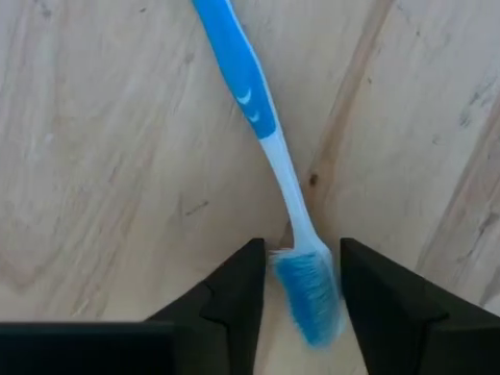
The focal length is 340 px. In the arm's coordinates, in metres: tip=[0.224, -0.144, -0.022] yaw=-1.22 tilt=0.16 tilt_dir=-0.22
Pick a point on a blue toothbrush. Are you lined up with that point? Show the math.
Blue toothbrush: at (256, 104)
Where the gripper would land: (299, 249)
Error right in the image ≈ -0.014 m
Error up in the image ≈ 0.044 m
Image right, in the arm's axes = (cos(yaw), sin(yaw)) = (cos(-1.22), sin(-1.22)) = (0.344, -0.939)
Image up, in the arm's axes = (-sin(yaw), cos(yaw)) = (0.939, 0.344)
Move = error right · image right + error up · image up = -0.014 · (0.344, -0.939) + 0.044 · (0.939, 0.344) = (0.036, 0.028) m
Goal = tip + move = (0.224, -0.144) + (0.036, 0.028) = (0.260, -0.116) m
Length of the move = √(0.036² + 0.028²) = 0.046 m
Lined up (within 0.02 m)? 0.046 ≥ 0.02, so no
